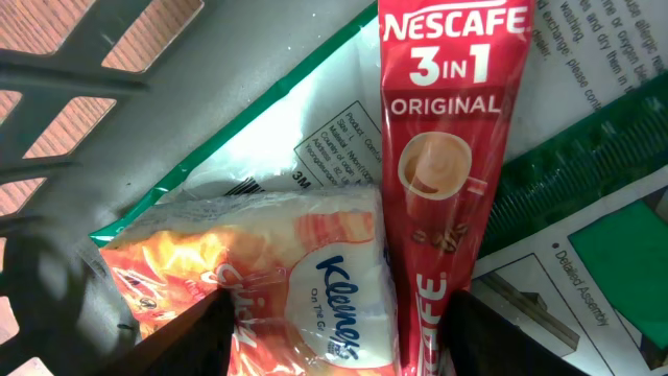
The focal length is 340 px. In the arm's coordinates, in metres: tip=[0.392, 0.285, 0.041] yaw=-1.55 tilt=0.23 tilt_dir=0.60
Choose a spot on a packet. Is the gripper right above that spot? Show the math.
Packet: at (286, 247)
Spot straight below the gripper: (333, 307)
Error right in the image ≈ -0.010 m
Error up in the image ≈ 0.023 m
Image right, in the arm's axes = (cos(yaw), sin(yaw)) = (cos(-1.55), sin(-1.55)) = (0.021, -1.000)
Image up, in the arm's axes = (-sin(yaw), cos(yaw)) = (1.000, 0.021)
Move = error right * image right + error up * image up = -0.010 * (0.021, -1.000) + 0.023 * (1.000, 0.021) = (0.023, 0.010) m
Goal = tip + move = (0.392, 0.285) + (0.023, 0.010) = (0.415, 0.295) m
Distance to move = sqrt(0.023^2 + 0.010^2) = 0.025 m
Lined up (within 0.02 m)? 0.025 >= 0.02, so no
